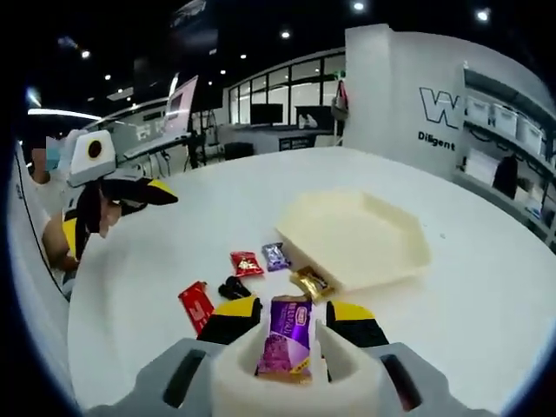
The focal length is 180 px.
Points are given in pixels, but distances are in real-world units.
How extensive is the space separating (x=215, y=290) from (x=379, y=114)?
2689mm

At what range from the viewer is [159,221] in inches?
11.48

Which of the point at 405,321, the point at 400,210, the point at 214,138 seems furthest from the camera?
the point at 214,138

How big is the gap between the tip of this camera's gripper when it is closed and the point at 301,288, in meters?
0.06

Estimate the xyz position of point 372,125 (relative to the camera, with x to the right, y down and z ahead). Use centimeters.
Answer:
(114.6, -127.5, 212.9)

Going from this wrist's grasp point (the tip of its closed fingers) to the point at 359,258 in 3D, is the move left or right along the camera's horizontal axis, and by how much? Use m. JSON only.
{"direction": "right", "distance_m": 0.076}

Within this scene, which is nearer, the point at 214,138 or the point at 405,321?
the point at 405,321

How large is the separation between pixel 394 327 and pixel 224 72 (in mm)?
6086

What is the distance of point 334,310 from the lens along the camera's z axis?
0.09m

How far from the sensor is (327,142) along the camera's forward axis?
2.43 meters

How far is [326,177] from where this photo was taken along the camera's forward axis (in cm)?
48.5

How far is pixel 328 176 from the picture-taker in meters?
0.50

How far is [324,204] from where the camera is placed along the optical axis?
0.31 meters

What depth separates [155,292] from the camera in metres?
0.16

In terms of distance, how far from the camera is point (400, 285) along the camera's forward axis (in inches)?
6.98

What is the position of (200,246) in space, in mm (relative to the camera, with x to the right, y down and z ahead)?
(-126, 40, 237)

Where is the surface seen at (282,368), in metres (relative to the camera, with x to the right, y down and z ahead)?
(-0.005, 0.106, 0.097)

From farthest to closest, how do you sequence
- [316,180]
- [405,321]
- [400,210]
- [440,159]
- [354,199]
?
[440,159], [316,180], [354,199], [400,210], [405,321]

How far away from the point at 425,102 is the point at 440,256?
2611 mm

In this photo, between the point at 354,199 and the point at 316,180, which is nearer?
the point at 354,199

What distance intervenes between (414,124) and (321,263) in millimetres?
2676

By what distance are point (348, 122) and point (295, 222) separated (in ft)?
8.80

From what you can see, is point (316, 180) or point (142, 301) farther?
point (316, 180)

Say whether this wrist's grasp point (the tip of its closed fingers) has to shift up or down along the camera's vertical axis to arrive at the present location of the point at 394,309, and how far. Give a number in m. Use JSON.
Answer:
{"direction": "down", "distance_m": 0.040}

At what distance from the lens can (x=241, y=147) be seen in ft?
8.46

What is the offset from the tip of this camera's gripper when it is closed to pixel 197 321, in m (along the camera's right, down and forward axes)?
(-0.091, 0.036, 0.000)

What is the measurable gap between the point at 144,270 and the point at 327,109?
3.29 m
